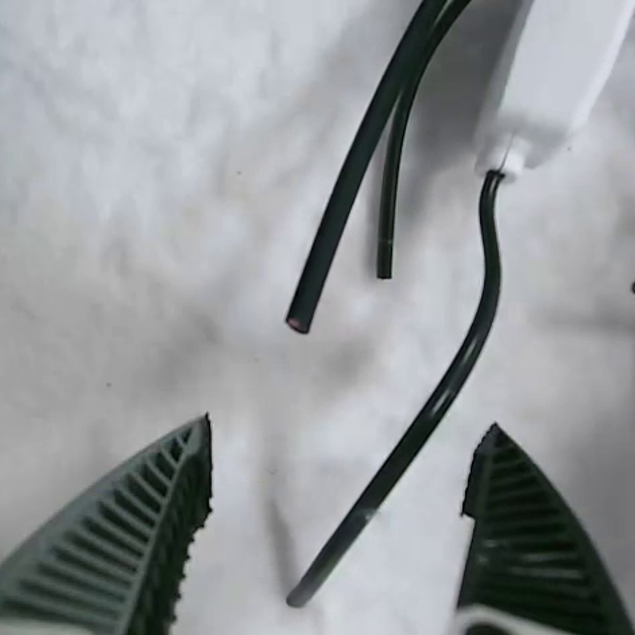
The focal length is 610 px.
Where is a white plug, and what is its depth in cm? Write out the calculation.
Pixel: (557, 64)
Opposite edges: (499, 63), (595, 100)
Size in pixels = √((595 - 499)² + (100 - 63)²) = 103 px
True size ≈ 1.9 cm
Depth = focal length × true size / size in pixels = 610 × 1.9 / 103 = 11.3 cm
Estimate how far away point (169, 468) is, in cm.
10.4
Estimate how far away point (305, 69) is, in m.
0.152
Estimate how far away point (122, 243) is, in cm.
15.8
